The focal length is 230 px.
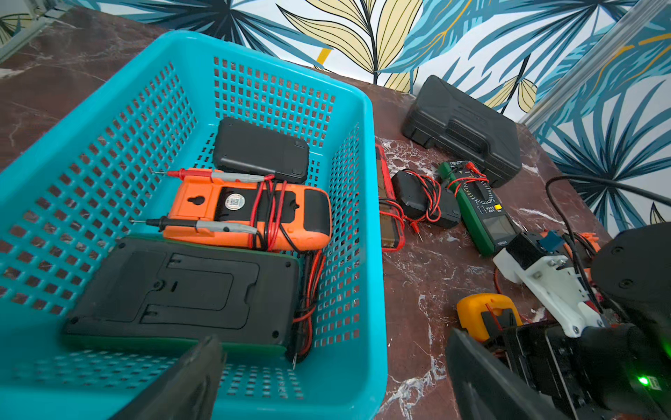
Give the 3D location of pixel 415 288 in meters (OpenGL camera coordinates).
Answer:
(0.108, -0.101, -0.316)

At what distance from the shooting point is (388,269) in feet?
1.05

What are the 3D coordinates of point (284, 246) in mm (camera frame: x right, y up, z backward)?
(-54, -38, -252)

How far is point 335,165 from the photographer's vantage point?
1.145ft

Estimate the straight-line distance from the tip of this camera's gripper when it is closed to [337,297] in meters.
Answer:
0.12

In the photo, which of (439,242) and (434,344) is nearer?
(434,344)

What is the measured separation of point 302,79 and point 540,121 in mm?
807

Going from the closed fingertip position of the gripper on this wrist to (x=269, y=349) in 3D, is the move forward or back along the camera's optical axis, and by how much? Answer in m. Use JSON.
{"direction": "forward", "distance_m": 0.088}

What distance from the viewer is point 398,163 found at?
1.467 ft

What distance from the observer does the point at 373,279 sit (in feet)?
0.61

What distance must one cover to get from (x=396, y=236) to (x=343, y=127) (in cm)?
16.7

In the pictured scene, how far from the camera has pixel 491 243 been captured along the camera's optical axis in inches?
14.46

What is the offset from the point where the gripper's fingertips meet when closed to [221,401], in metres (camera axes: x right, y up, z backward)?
(-0.061, -0.046, -0.030)

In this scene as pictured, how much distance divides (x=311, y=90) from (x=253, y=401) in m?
0.33

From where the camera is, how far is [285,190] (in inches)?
10.81

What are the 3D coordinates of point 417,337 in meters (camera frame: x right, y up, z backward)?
(0.099, -0.145, -0.281)

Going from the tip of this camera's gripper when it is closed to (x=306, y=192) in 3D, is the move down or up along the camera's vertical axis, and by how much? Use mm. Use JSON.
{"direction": "up", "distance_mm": 69}

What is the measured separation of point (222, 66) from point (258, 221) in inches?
8.09

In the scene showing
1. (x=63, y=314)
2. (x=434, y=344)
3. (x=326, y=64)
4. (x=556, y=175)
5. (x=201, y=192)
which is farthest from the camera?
(x=556, y=175)

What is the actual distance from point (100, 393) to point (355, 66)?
2.125 ft

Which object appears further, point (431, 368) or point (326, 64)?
point (326, 64)

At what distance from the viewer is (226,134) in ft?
0.94

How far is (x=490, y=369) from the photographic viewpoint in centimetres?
7.1

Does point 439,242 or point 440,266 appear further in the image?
point 439,242

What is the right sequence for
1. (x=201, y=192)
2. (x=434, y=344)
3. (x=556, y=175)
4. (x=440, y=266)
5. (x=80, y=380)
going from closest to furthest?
(x=80, y=380) → (x=201, y=192) → (x=434, y=344) → (x=440, y=266) → (x=556, y=175)

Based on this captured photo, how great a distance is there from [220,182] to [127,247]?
0.10 meters

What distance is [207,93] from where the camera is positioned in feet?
1.05
